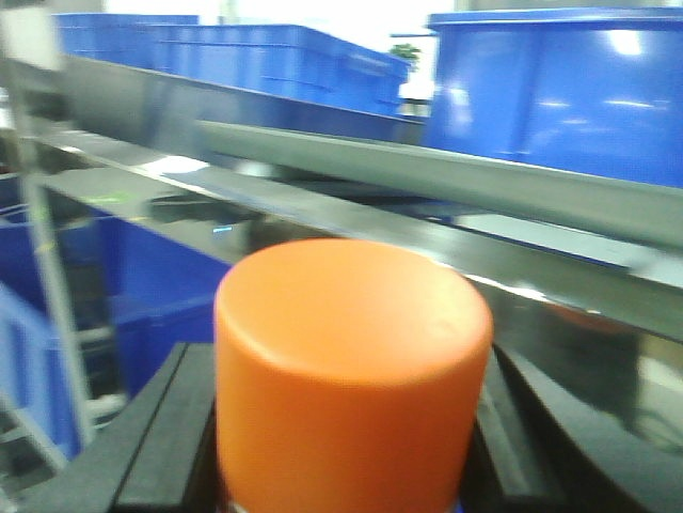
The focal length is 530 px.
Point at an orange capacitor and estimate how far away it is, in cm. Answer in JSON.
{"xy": [354, 342], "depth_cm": 7.2}
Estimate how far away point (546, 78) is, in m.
0.568
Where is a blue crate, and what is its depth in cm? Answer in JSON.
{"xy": [292, 61], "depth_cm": 85.5}
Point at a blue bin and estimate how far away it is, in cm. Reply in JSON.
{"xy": [574, 90], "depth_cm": 55.3}
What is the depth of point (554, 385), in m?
0.094
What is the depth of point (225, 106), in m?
0.576
